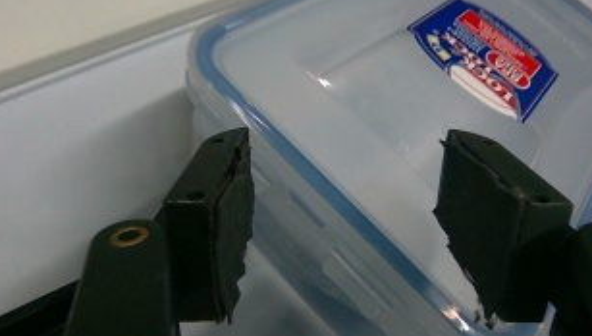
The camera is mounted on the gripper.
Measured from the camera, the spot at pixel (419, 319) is 4 inches away.
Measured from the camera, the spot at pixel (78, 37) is 7 inches away.
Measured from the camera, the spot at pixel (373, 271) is 4 inches away.
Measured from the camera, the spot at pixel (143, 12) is 8 inches away.
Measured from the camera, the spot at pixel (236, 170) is 3 inches away.
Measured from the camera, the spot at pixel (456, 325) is 4 inches away.
